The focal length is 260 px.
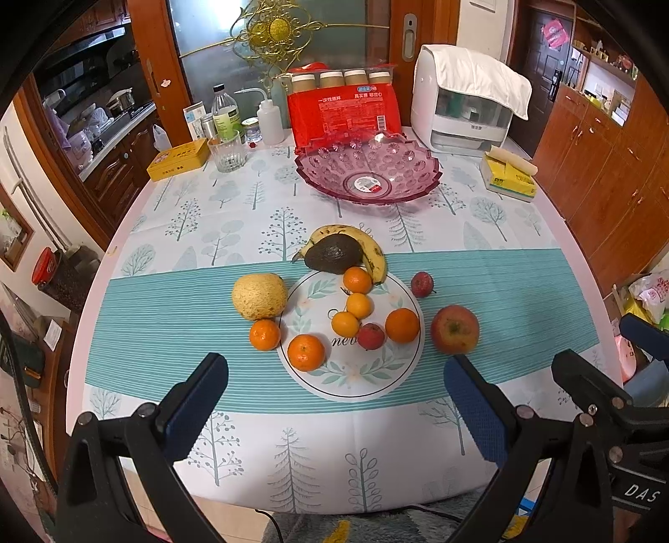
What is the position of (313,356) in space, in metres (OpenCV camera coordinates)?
(-0.022, 0.086, 0.291)

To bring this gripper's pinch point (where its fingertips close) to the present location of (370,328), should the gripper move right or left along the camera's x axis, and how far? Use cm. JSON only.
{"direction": "right", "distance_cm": 4.6}

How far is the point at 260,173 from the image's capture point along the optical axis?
54.3cm

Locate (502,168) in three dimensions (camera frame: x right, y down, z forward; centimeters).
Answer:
(40.1, -27.1, 46.5)

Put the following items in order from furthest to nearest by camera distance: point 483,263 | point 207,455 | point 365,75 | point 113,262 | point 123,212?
point 123,212, point 365,75, point 113,262, point 483,263, point 207,455

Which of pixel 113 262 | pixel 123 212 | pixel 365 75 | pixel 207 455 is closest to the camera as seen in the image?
pixel 207 455

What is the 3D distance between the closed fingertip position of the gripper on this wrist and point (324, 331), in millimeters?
212

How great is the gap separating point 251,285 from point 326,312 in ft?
0.372

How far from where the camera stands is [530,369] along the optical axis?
287 millimetres

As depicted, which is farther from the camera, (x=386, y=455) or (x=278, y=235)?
(x=278, y=235)

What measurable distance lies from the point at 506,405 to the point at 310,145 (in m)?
0.536

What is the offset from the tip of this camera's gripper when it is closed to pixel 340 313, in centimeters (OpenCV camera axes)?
(1.1, 0.4, 19.6)

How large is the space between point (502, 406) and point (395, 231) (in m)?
0.392

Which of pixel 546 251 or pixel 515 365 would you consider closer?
pixel 515 365

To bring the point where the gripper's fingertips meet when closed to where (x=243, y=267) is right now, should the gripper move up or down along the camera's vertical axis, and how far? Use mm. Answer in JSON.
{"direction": "up", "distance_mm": 60}

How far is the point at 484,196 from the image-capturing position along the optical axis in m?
0.486

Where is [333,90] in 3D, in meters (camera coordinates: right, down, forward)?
(0.000, -0.444, 0.469)

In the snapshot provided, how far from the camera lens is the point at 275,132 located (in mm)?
589

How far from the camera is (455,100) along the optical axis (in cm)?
44.4

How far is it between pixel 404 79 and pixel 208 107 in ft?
1.954

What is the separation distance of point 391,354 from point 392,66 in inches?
26.75

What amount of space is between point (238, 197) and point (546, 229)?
2.307 feet

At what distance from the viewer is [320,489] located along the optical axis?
0.232m

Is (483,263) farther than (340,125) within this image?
No

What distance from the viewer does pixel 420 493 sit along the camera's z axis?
220 mm

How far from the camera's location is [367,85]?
482 millimetres

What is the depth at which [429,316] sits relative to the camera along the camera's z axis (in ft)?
1.134
